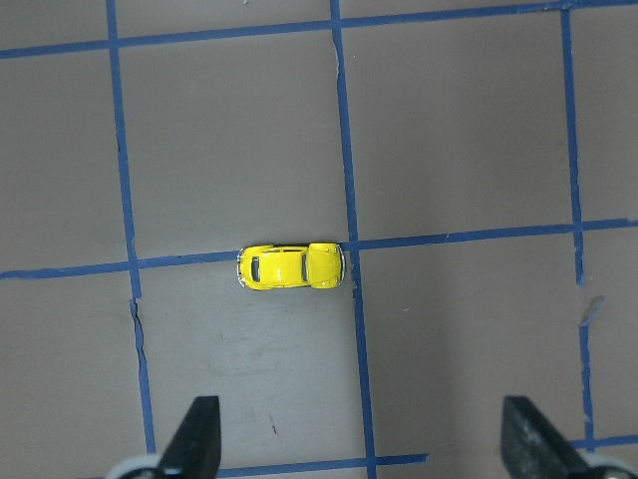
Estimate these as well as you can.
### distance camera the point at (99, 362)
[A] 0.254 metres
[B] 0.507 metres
B

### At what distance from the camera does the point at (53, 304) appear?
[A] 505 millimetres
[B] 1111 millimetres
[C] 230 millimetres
A

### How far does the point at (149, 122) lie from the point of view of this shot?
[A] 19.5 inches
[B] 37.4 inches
A

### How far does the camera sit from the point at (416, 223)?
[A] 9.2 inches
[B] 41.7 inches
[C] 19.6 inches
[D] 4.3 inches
C

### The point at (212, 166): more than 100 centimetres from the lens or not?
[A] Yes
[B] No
B

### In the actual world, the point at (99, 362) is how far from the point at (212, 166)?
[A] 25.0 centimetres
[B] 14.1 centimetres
A

